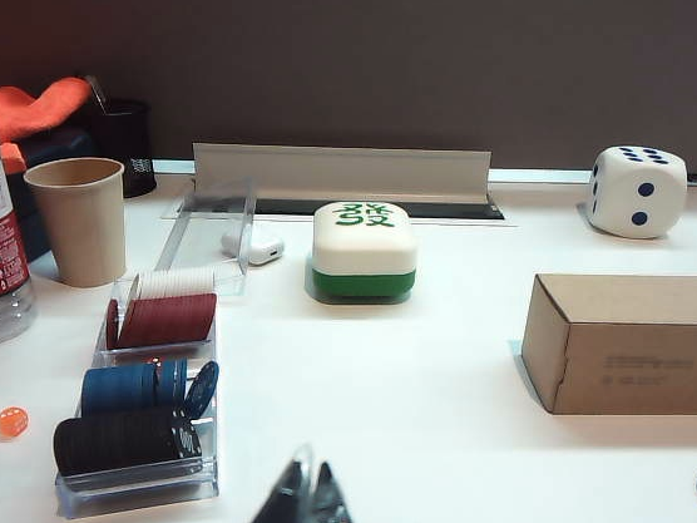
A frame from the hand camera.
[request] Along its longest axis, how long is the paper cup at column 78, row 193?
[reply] Around 10.8 cm long.
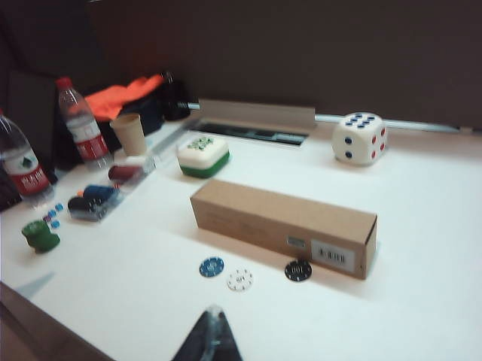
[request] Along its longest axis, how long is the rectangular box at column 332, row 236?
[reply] Around 29.2 cm long.
